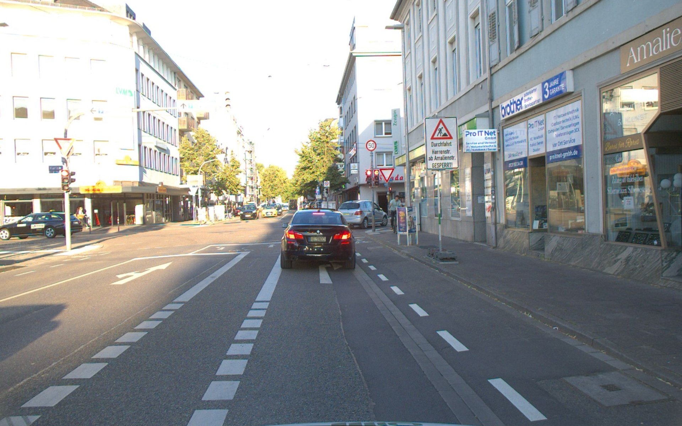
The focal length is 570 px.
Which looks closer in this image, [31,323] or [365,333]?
[365,333]

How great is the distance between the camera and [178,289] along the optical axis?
10875mm

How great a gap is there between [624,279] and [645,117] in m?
3.15

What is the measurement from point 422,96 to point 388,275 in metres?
16.4

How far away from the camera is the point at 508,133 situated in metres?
15.7

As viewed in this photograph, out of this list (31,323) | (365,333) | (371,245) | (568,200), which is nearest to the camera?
(365,333)

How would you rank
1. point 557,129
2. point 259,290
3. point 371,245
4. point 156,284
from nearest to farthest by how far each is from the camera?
point 259,290 → point 156,284 → point 557,129 → point 371,245

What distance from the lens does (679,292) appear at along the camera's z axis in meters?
8.18

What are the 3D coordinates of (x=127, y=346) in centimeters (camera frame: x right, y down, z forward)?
(-244, 145, 639)

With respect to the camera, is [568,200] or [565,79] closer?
[565,79]

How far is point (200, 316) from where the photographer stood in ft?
26.9

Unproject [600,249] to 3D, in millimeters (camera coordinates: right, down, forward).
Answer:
(4766, 710, 10769)

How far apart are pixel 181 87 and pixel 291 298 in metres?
62.7

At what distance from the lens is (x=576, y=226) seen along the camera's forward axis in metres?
12.3

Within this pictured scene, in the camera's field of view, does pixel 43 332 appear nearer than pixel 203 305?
Yes

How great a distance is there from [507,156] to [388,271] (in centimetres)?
504

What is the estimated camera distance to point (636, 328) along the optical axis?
6.32 m

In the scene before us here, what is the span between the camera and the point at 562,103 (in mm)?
12355

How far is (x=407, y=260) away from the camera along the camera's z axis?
15.5 meters

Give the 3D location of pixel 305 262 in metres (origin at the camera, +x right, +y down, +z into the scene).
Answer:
(-1.01, 1.24, 14.11)

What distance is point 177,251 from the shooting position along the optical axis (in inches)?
831

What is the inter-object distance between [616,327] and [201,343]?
4679 millimetres

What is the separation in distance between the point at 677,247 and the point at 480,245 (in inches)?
347
